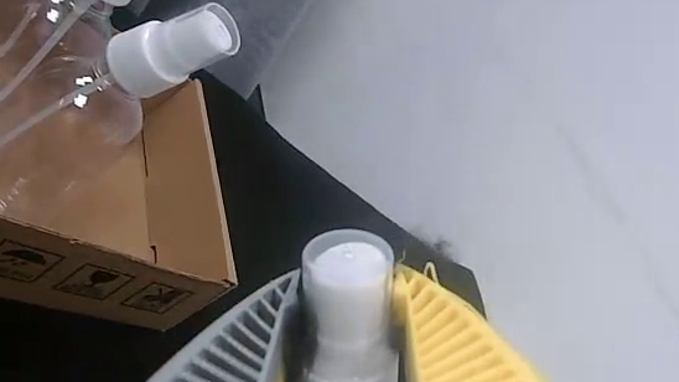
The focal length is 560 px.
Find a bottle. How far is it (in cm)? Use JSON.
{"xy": [72, 117], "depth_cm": 20.8}
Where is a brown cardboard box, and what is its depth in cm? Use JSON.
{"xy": [112, 270], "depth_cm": 24.1}
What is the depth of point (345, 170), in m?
0.957
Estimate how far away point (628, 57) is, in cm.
75.1
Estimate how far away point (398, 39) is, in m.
0.975
